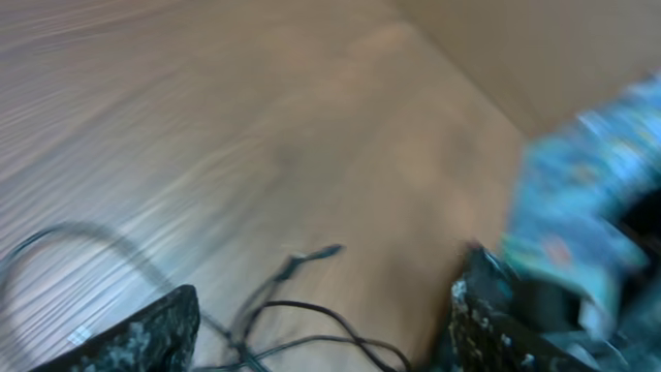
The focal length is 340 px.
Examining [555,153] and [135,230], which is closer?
[135,230]

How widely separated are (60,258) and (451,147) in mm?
599

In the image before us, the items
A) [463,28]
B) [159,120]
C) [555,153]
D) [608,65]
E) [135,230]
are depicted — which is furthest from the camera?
[555,153]

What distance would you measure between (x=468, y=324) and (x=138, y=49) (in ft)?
1.581

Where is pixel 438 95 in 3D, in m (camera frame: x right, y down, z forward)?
(0.221, -0.188, 0.694)

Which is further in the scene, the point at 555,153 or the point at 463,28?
the point at 555,153

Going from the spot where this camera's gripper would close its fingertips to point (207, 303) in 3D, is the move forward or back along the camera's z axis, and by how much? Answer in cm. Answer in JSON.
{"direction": "forward", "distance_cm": 24.3}

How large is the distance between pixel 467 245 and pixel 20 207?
0.565 meters

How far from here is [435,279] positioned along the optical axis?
0.487 meters

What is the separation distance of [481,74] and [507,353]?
0.801m

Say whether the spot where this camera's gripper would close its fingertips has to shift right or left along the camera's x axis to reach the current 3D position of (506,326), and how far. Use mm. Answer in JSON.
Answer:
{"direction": "right", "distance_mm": 39}

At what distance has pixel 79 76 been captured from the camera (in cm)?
37.1

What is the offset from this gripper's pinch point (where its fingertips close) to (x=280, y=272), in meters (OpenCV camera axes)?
(-0.058, 0.065, 0.291)

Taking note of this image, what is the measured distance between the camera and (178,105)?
413 mm

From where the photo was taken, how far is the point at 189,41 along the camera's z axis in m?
0.460

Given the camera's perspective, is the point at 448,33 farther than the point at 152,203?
Yes

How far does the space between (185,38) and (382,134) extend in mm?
327

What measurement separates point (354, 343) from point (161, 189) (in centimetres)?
28.0

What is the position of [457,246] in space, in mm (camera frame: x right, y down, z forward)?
(200, 96, 535)

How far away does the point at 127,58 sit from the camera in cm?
40.8

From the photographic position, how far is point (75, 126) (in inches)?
13.73

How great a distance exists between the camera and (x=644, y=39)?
57.5 cm

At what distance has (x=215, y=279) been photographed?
0.351 m

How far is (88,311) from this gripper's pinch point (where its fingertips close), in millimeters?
300

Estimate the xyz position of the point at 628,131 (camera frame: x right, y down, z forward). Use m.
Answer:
(0.609, -0.112, 0.682)

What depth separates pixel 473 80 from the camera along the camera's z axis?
2.523 ft

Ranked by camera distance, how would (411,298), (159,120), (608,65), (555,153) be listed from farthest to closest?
1. (555,153)
2. (608,65)
3. (411,298)
4. (159,120)
